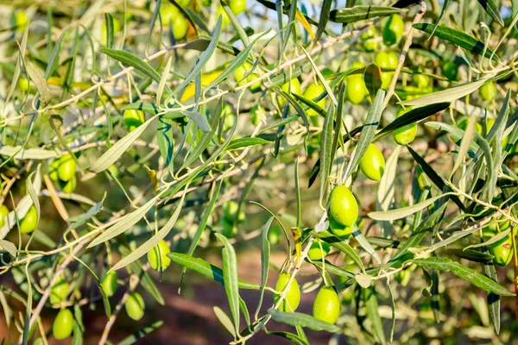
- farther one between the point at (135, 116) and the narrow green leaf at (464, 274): point at (135, 116)
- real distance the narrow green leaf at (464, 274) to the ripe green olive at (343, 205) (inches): 3.5
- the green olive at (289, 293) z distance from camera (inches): 16.6
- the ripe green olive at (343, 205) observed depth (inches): 15.9
